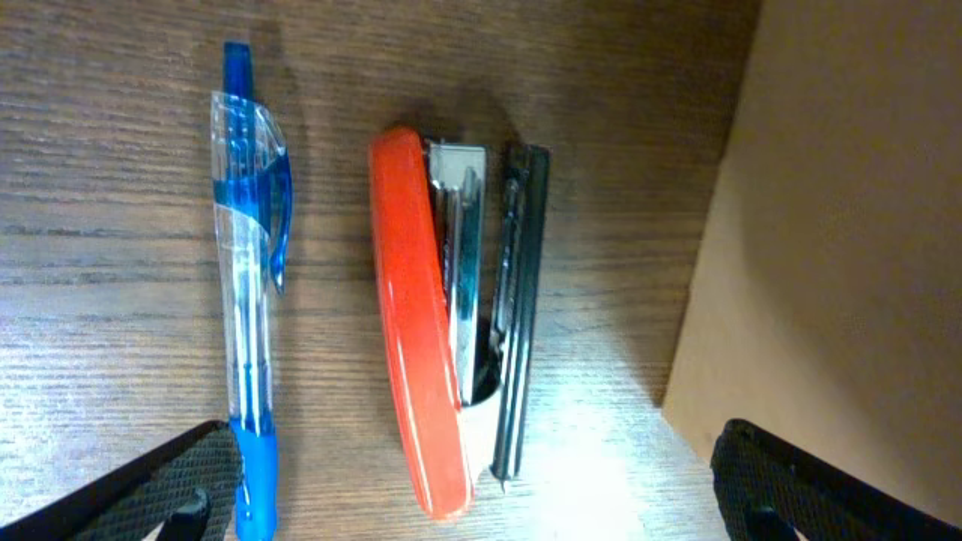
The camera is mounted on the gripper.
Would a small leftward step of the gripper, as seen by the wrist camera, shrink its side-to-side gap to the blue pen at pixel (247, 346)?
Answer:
yes
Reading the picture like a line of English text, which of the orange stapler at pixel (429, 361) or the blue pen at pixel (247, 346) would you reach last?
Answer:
the orange stapler
